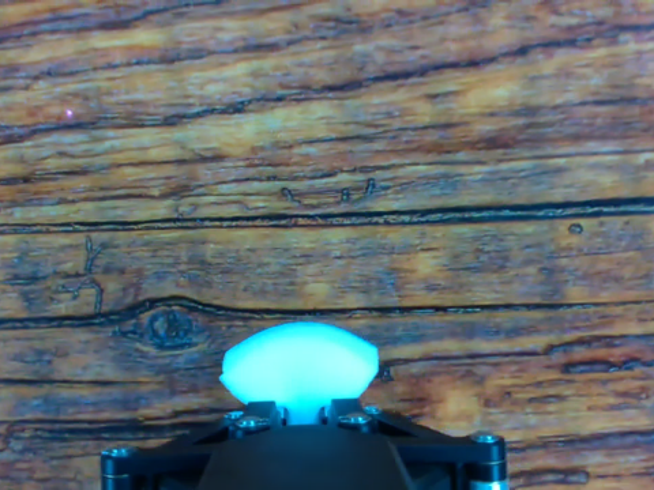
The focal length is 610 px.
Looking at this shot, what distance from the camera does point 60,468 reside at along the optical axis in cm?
28.7

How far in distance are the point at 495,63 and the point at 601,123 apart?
2.12 inches

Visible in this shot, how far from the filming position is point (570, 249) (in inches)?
11.02

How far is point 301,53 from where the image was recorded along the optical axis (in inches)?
11.10

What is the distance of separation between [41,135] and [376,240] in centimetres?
16.4

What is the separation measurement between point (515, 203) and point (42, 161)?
21.9 centimetres

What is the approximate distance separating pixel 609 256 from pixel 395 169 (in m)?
0.103

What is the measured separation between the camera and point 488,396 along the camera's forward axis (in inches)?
11.10

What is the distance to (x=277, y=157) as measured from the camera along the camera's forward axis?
0.283 meters

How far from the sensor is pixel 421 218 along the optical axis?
0.924 ft

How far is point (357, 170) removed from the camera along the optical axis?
28.2 centimetres

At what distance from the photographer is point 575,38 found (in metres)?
0.279

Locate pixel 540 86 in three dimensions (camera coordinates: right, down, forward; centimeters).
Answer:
(9.5, -7.1, 27.9)

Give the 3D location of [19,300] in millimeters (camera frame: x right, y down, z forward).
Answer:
(-145, 26, 287)

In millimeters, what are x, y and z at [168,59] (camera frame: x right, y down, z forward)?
(-73, -86, 284)

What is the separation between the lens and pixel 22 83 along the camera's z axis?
28.6 centimetres

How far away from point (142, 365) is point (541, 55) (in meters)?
0.230

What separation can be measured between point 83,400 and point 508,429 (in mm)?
198
